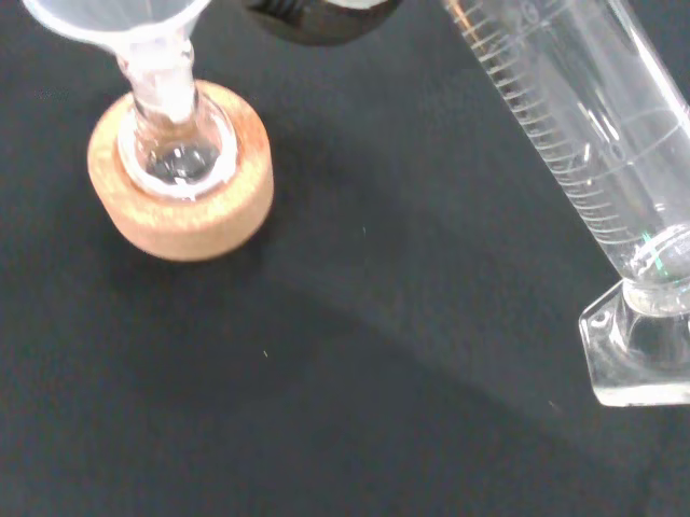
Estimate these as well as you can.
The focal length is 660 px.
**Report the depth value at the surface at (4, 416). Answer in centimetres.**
Close to 27.2 centimetres.

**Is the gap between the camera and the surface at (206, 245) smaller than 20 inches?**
yes

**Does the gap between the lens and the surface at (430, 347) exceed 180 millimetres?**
yes

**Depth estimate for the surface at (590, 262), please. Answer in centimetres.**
It's roughly 31.7 centimetres from the lens.

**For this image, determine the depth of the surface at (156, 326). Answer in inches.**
That's 11.5 inches.

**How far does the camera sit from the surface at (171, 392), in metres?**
The surface at (171, 392) sits about 0.280 metres away.

